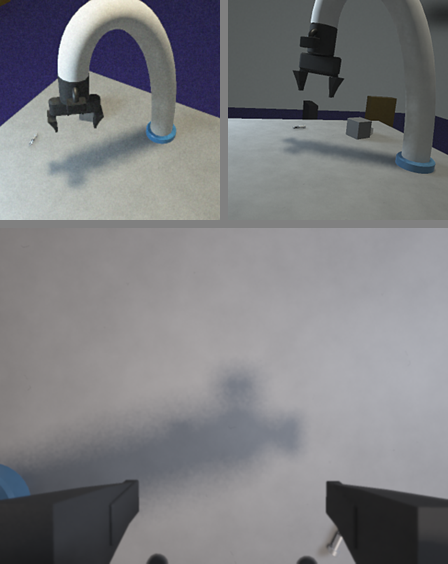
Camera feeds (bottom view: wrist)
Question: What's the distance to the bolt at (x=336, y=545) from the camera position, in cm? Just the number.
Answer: 24.2

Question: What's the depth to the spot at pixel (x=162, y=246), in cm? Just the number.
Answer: 24.4

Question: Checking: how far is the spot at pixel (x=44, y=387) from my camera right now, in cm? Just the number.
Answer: 24.3

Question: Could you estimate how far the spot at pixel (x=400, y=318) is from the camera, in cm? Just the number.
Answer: 25.1

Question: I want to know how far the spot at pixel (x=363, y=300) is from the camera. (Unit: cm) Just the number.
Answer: 25.0

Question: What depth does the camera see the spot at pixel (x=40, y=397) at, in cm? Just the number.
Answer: 24.3

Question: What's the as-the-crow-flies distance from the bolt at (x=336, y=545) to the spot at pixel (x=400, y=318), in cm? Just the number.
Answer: 26.1

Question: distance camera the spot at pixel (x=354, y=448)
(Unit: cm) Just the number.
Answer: 25.1

